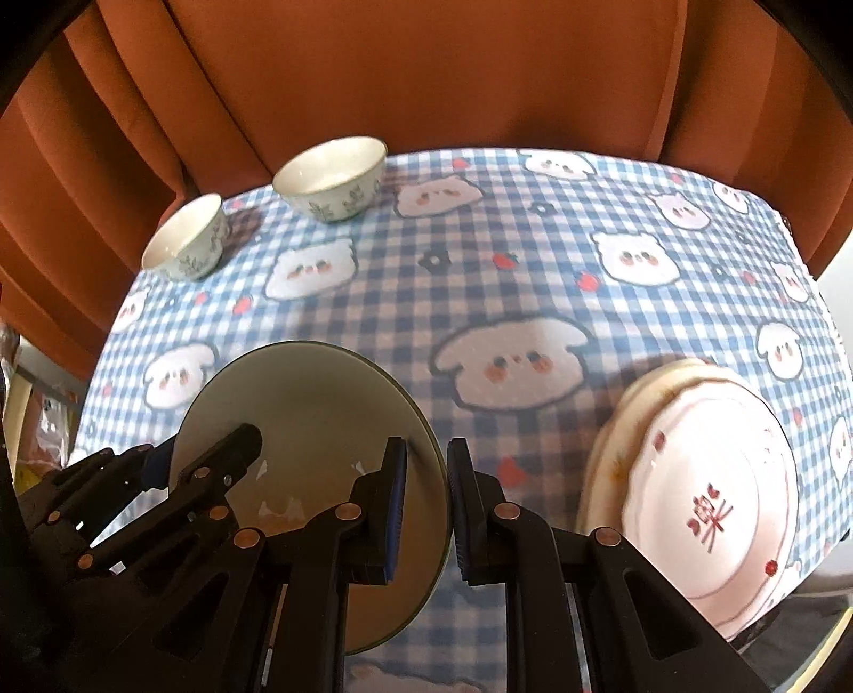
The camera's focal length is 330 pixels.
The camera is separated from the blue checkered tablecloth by 263 mm.
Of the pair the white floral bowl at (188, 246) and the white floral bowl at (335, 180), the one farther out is the white floral bowl at (335, 180).
